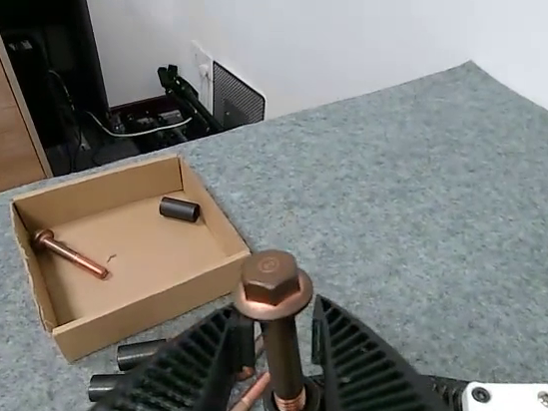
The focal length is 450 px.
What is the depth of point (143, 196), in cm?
47.5
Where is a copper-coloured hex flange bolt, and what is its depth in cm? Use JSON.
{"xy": [43, 239], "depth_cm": 42.0}
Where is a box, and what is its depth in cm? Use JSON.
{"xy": [170, 266], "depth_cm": 42.1}
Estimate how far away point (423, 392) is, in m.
0.090
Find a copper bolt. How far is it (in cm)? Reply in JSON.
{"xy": [243, 406], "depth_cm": 31.4}
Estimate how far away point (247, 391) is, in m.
0.322
